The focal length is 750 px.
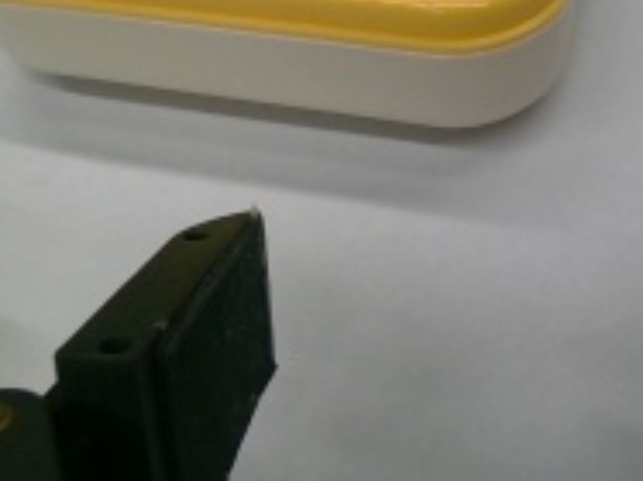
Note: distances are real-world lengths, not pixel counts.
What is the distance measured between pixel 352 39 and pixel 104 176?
0.064 meters

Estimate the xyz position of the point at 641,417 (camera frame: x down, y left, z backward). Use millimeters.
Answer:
(29, -52, -115)

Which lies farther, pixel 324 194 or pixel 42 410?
pixel 324 194

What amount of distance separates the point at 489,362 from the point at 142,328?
0.231ft

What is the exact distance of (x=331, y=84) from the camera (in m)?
0.147

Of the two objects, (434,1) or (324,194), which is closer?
(434,1)

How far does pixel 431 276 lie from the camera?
0.138 meters

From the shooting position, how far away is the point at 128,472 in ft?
0.232

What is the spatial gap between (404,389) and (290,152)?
6.0 centimetres

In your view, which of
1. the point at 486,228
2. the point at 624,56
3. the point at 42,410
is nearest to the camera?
the point at 42,410

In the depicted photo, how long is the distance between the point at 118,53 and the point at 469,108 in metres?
0.073

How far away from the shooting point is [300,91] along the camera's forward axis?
151mm

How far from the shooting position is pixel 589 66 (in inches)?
6.37

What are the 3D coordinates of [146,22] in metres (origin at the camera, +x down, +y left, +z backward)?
(-0.042, 0.033, -0.150)

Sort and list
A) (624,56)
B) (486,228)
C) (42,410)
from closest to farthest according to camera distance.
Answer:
(42,410)
(486,228)
(624,56)

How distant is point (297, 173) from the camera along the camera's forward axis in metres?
0.158

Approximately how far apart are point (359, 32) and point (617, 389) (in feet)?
0.251

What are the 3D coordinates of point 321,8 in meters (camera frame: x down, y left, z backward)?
(-0.041, 0.000, -0.135)

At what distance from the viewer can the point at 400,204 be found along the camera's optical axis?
14.9 cm

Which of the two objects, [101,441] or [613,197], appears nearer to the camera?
[101,441]

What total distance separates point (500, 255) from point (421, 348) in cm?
2.4

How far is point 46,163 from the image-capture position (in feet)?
0.568

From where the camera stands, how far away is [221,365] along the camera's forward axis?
8.3cm
